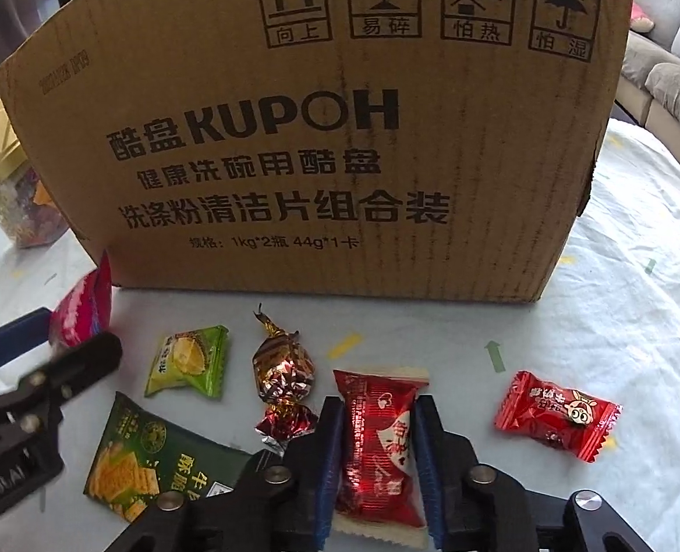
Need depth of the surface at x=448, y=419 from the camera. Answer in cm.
11.7
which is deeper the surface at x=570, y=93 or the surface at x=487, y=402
surface at x=487, y=402
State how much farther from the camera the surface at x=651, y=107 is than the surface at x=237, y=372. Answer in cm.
57.7
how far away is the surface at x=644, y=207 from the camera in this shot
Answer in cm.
17.7
